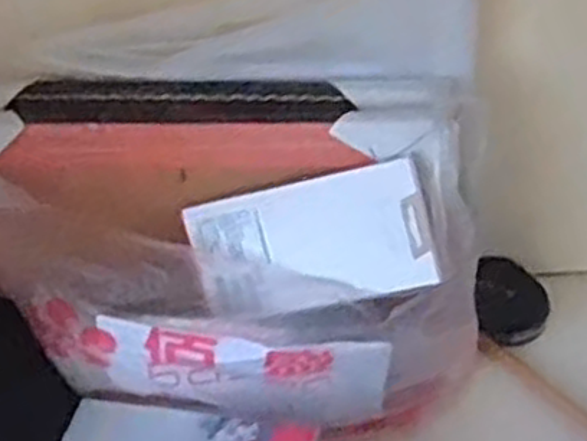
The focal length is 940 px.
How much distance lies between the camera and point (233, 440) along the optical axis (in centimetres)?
73.1

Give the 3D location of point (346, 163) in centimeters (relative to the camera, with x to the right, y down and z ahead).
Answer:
(3.8, -4.1, 68.3)

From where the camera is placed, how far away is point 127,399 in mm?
800

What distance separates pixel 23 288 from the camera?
720 millimetres

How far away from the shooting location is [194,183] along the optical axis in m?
0.703

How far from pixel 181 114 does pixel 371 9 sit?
6.49 inches

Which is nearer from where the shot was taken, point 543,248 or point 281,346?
point 281,346

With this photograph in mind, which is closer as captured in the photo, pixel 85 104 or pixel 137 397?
pixel 85 104

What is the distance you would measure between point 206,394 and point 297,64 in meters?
0.268

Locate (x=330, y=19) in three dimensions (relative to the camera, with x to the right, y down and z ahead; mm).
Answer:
(24, -133, 618)

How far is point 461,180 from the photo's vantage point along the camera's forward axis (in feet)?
2.160

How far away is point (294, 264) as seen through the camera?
27.27 inches

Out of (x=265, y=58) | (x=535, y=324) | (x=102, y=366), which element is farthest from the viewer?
(x=535, y=324)

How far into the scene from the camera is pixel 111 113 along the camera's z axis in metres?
0.693

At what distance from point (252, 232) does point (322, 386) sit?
136 millimetres

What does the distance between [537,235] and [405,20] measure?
353 millimetres

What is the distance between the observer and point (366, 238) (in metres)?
0.671

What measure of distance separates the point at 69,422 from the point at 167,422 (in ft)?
0.286

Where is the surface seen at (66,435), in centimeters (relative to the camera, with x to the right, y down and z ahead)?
(-17.8, 17.0, 79.2)

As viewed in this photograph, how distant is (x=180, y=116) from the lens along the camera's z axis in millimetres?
688

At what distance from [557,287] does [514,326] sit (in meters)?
0.085

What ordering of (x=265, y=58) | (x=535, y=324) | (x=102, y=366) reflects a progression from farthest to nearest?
(x=535, y=324) > (x=102, y=366) > (x=265, y=58)

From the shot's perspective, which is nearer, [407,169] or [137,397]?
[407,169]
